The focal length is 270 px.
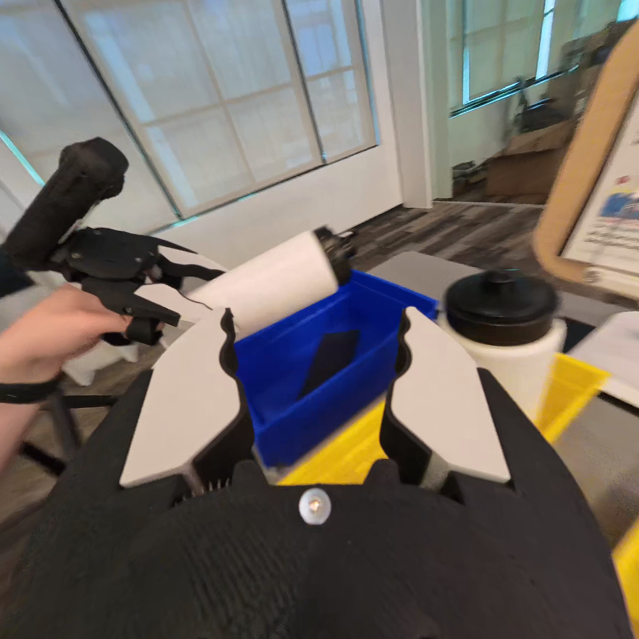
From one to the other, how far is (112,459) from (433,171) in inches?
152.21

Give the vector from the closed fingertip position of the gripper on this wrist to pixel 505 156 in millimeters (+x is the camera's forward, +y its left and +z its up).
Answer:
(2482, -1820, 1593)

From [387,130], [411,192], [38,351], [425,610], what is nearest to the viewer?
[425,610]

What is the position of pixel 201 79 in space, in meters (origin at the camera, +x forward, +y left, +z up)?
(2.129, 0.940, 1.910)

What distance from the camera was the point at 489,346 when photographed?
0.559ft

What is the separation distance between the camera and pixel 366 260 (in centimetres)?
248.9

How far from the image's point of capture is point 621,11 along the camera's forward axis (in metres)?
3.750

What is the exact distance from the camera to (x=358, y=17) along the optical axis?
2479 mm

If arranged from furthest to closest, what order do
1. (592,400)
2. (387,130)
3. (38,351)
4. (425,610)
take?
(387,130) > (592,400) > (38,351) > (425,610)

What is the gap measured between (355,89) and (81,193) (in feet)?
11.214

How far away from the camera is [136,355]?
2260mm

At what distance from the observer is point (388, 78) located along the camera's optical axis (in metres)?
2.745

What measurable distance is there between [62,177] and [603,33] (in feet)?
20.601

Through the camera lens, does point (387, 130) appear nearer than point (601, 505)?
No

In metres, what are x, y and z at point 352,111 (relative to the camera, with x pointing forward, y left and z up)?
(2.778, -0.347, 2.154)

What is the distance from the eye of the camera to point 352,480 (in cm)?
26.8

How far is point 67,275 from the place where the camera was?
0.681 ft

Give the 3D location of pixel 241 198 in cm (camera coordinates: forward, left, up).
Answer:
(257.3, 74.6, 116.4)

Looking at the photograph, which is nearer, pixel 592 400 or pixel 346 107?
pixel 592 400

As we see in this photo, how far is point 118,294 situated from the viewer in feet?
0.703

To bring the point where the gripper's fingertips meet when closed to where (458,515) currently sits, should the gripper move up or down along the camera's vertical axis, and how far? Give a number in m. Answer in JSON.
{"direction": "down", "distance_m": 0.042}

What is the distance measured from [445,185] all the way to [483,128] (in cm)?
120.0

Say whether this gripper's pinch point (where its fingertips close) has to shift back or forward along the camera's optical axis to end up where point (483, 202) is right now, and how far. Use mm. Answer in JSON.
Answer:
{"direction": "forward", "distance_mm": 2692}

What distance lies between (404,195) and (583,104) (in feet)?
8.436

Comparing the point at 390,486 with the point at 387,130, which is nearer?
the point at 390,486

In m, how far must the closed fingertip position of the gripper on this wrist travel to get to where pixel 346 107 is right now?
3.381

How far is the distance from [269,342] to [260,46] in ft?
9.568
